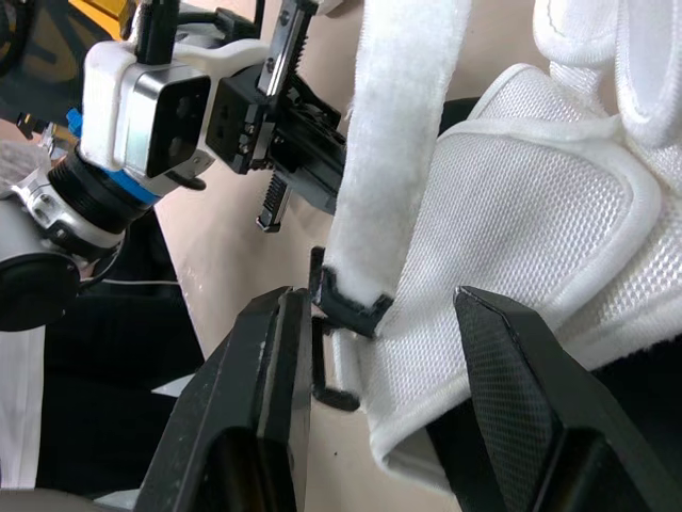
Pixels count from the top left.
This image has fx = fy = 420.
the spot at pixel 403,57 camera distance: 9 cm
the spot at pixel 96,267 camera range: 30 cm
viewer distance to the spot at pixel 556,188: 11 cm
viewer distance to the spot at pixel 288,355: 7 cm
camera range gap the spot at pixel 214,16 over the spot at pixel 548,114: 9 cm
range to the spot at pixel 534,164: 12 cm
